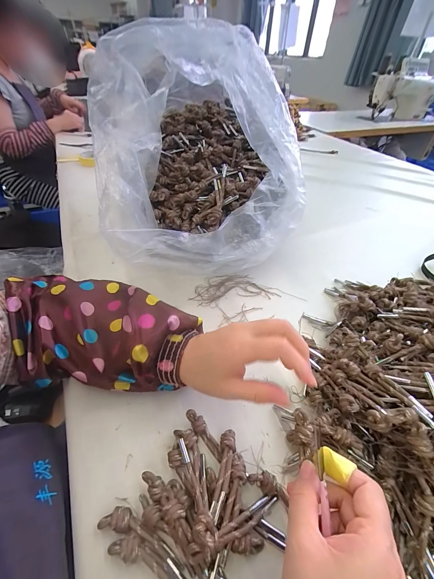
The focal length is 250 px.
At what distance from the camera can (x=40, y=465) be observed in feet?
0.76

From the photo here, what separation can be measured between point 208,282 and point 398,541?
36.9cm

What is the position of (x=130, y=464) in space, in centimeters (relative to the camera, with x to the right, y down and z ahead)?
(-8.6, 17.5, 25.3)

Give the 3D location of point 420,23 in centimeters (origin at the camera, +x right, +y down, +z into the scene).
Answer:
(134.2, -175.5, 167.4)

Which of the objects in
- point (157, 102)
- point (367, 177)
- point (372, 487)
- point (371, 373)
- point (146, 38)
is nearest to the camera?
point (372, 487)

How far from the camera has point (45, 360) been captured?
0.27 metres

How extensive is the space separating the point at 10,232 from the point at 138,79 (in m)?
1.20

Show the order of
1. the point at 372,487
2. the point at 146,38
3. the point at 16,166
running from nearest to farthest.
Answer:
the point at 372,487, the point at 146,38, the point at 16,166

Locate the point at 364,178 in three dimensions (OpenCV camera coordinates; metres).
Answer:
(0.536, -0.404, 0.921)

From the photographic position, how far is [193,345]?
25.2 cm

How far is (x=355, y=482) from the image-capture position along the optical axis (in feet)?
0.60

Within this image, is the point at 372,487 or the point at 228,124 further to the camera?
the point at 228,124

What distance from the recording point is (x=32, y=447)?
0.24 metres

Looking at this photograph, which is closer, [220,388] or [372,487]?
[372,487]

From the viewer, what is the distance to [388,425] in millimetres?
235

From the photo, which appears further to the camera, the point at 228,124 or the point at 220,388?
the point at 228,124

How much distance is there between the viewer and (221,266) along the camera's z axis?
400 millimetres

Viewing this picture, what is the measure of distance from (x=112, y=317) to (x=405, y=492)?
1.115ft

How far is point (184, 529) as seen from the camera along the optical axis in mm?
205

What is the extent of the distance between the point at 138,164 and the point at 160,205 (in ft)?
0.31

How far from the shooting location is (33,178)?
120.4 centimetres

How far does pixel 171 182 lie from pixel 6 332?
340mm

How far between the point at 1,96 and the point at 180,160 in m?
1.17
